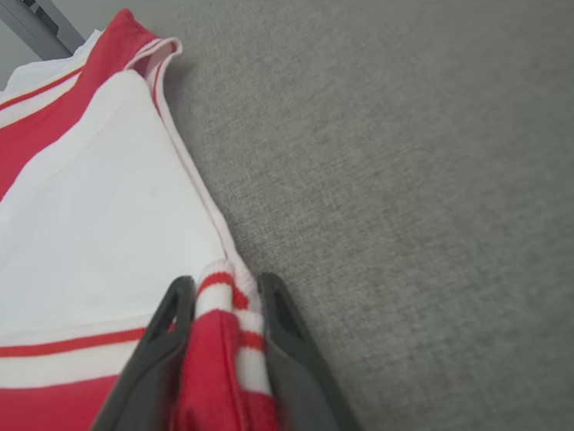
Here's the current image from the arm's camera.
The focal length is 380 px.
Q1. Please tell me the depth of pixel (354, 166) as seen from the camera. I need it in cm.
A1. roughly 10.6 cm

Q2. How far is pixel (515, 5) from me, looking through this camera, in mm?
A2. roughly 119 mm

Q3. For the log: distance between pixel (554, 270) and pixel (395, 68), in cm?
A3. roughly 7.0 cm

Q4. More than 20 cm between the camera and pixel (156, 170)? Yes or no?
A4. no

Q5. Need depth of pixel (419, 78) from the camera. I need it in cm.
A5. roughly 11.5 cm

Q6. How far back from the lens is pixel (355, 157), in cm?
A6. roughly 10.7 cm

